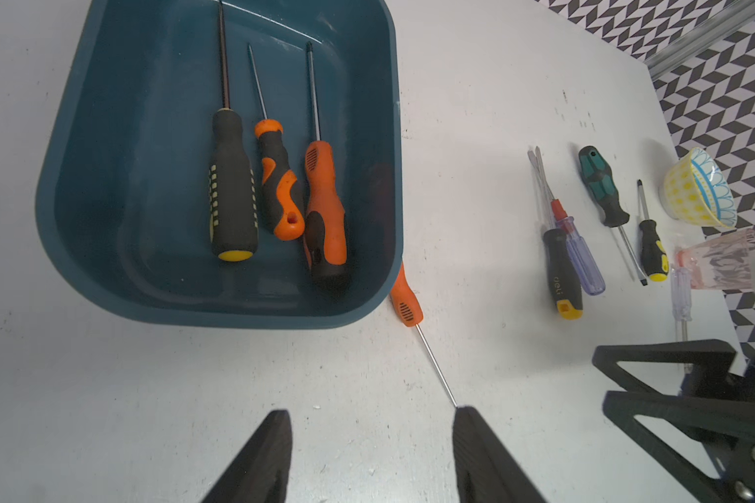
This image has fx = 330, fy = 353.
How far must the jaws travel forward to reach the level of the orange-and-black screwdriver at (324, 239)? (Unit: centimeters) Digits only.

12.6

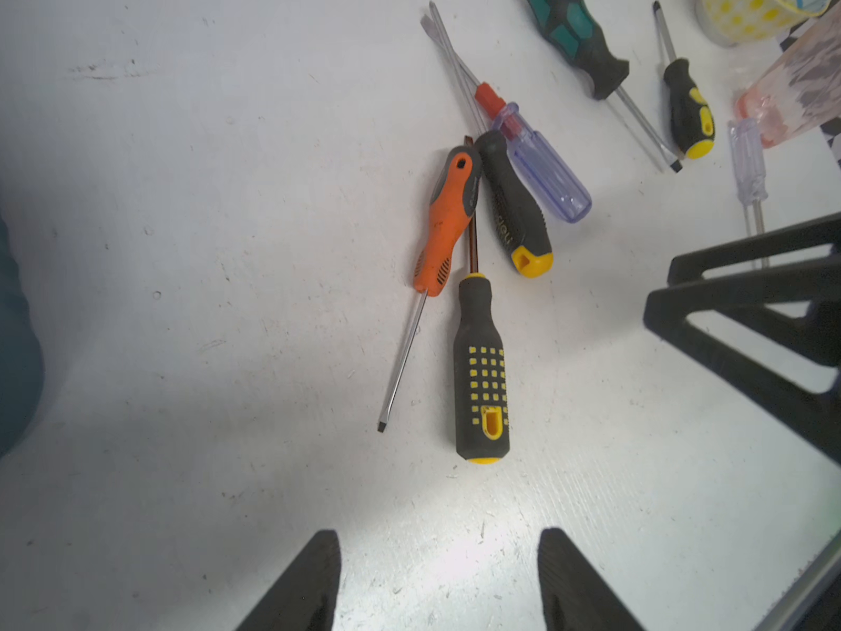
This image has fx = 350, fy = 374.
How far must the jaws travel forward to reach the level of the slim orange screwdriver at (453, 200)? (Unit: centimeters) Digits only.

14.8

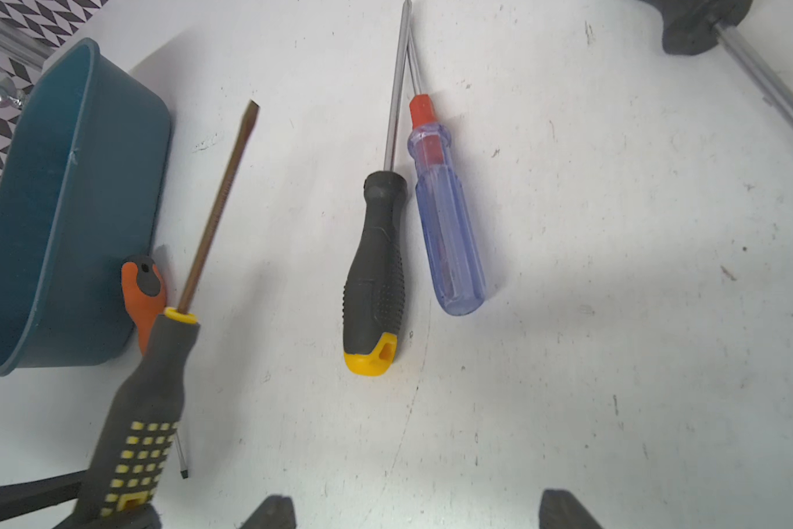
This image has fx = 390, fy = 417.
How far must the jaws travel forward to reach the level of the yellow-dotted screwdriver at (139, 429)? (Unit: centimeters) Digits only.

5.7

